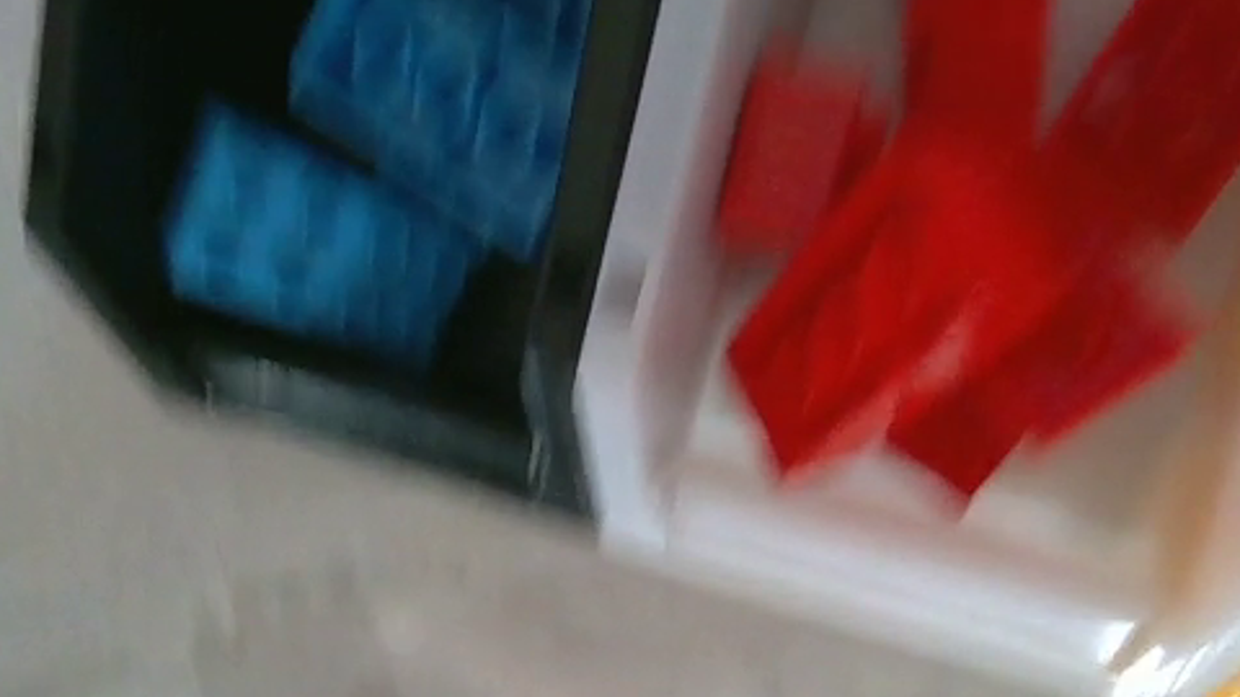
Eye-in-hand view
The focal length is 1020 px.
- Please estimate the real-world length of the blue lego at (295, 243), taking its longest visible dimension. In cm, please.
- 6.3cm
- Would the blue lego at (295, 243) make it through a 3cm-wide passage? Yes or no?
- No
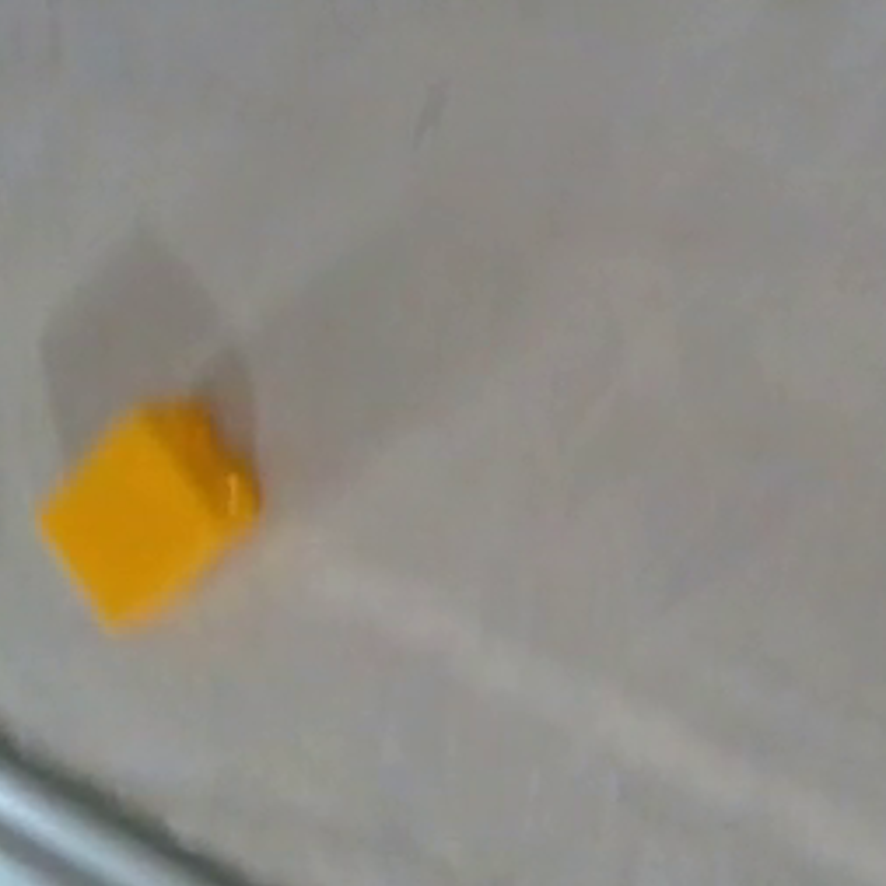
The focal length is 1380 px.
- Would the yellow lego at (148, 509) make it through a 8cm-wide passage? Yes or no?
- Yes
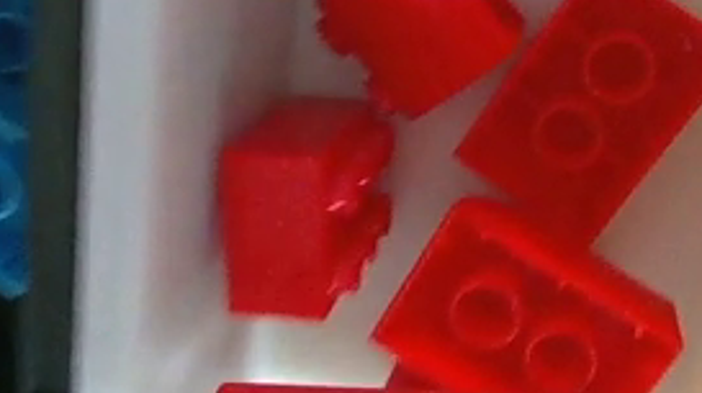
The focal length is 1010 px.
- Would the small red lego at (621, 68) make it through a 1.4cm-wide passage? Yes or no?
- No
